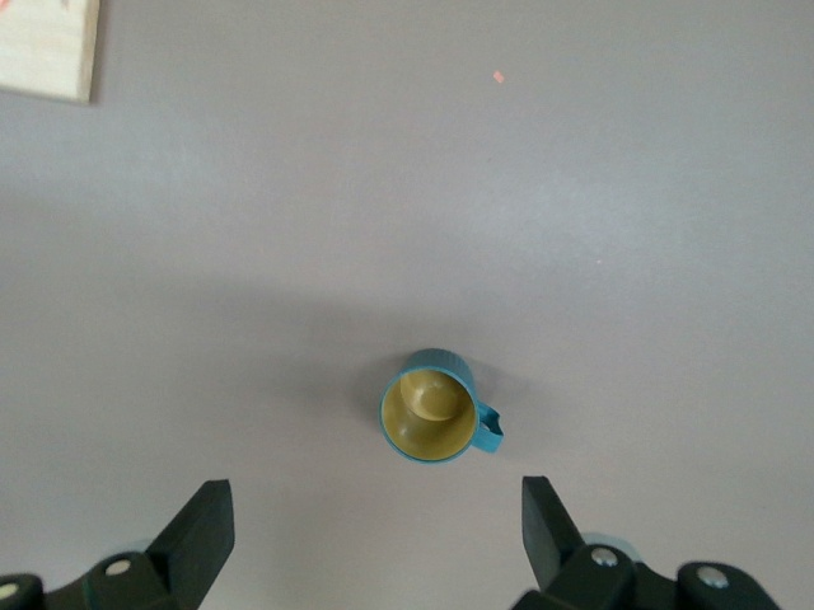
- sideways offset of the cup from fingertips (millimeters): right 37
- forward distance from the jaw tips along the gripper's axis to the cup (millimeters): 309
